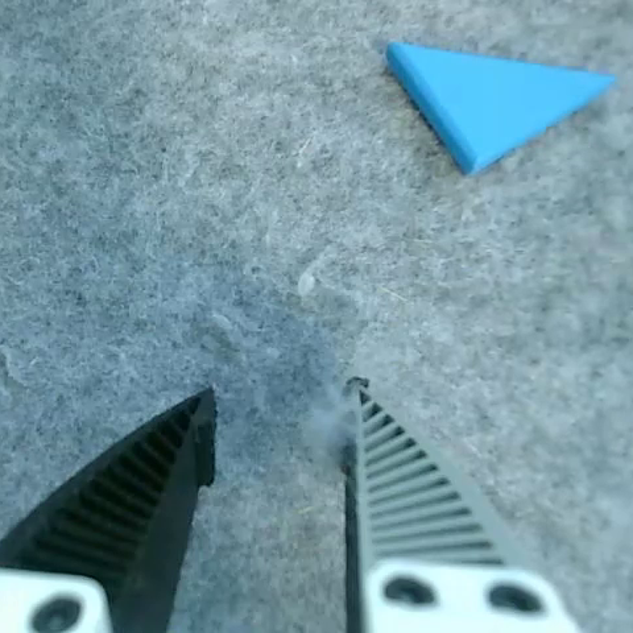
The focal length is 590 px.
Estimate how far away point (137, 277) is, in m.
0.14
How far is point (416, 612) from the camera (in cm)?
6.6
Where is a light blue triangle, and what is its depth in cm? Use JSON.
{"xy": [488, 92], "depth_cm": 12.8}
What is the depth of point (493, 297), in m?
0.13
